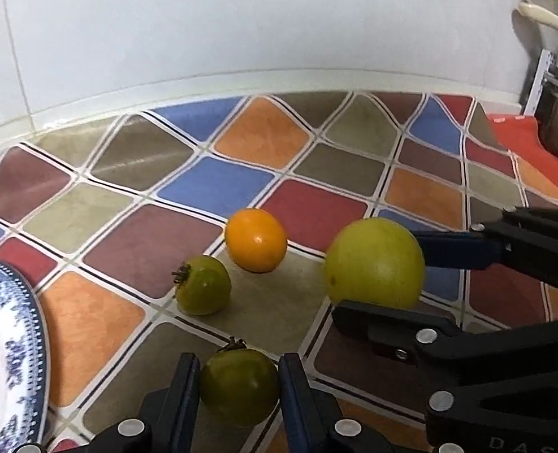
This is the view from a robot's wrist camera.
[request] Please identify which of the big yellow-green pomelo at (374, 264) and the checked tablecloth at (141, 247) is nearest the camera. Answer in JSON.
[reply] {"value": "big yellow-green pomelo"}
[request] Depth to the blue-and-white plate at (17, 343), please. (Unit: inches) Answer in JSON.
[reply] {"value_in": 5.1}
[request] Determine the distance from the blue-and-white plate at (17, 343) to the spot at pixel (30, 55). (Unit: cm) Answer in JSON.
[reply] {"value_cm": 23.1}
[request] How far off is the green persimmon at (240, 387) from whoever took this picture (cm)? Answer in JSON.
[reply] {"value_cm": 10.2}
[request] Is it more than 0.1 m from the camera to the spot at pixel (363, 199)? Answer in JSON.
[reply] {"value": true}
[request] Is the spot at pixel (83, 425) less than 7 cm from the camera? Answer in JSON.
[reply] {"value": false}
